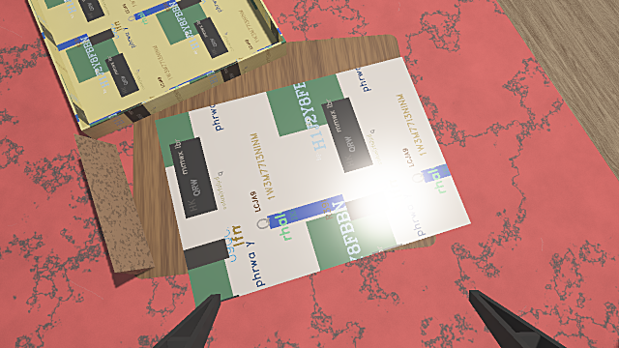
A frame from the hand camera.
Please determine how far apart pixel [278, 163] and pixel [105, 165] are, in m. 0.175
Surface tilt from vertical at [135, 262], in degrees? 20
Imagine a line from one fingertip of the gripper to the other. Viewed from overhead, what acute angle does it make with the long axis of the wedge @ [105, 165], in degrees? 67
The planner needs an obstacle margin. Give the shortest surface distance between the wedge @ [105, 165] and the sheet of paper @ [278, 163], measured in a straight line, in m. 0.030
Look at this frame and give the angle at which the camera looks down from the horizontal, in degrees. 74
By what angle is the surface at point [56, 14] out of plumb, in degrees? 90
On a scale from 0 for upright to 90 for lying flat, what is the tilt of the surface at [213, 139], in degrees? 90
